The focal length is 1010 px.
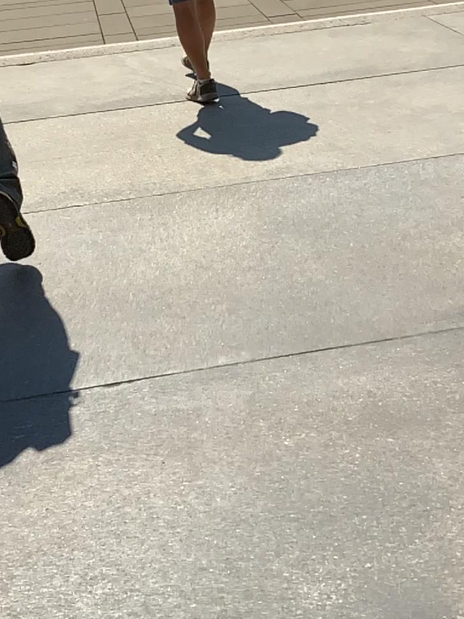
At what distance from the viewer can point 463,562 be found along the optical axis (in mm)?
1995

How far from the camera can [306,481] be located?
2.27m

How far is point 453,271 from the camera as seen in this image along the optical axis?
3119 mm

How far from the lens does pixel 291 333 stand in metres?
2.87

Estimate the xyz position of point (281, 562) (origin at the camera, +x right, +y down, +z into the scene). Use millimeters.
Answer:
(97, 487, 2040)

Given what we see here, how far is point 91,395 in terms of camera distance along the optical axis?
2653 mm

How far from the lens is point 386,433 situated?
241cm

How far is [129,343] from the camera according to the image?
292cm

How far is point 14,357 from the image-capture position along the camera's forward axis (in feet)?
9.40

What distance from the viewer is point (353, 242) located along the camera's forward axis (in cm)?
341
